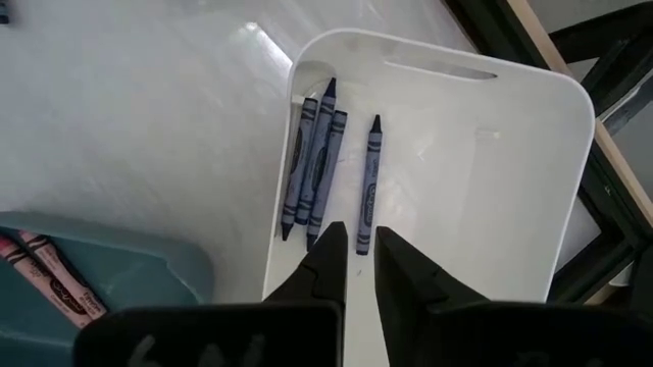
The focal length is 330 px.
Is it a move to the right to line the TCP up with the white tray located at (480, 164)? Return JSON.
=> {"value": true}
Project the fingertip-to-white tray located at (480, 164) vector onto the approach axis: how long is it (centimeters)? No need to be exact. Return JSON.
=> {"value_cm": 11}
